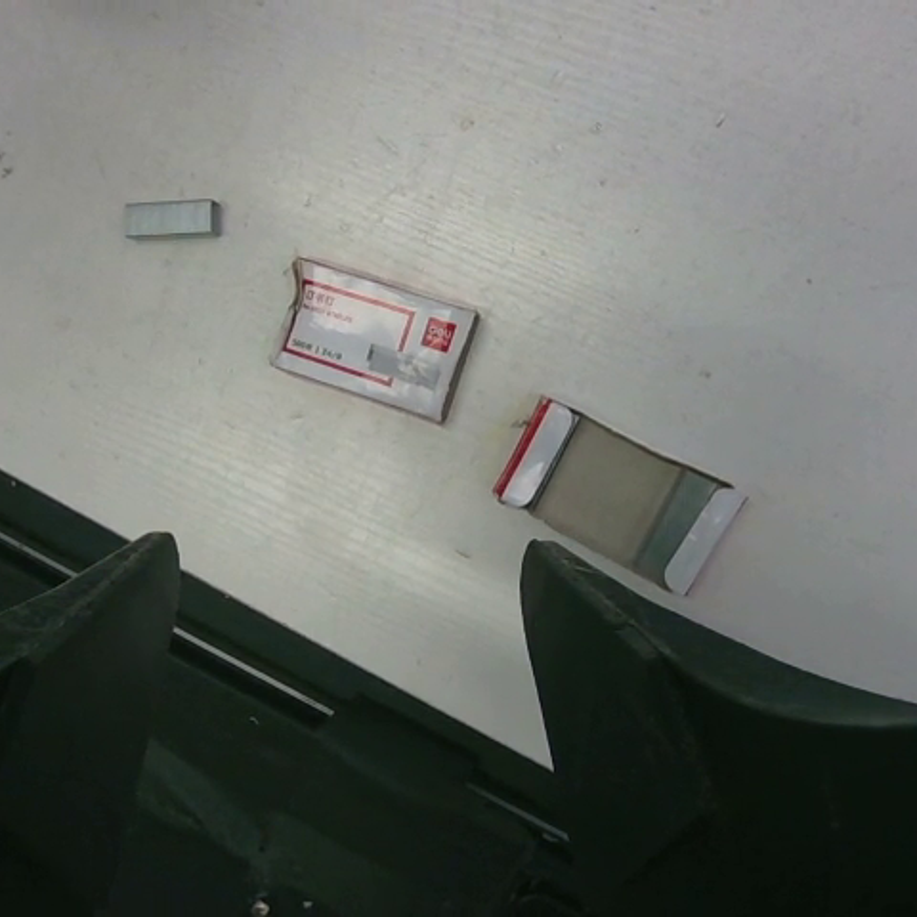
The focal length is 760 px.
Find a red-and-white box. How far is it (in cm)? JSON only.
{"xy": [373, 339], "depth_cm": 25.9}
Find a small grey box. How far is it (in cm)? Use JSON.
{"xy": [165, 218], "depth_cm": 28.4}
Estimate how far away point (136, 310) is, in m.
0.29
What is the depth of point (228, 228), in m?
0.28
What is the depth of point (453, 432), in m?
0.27
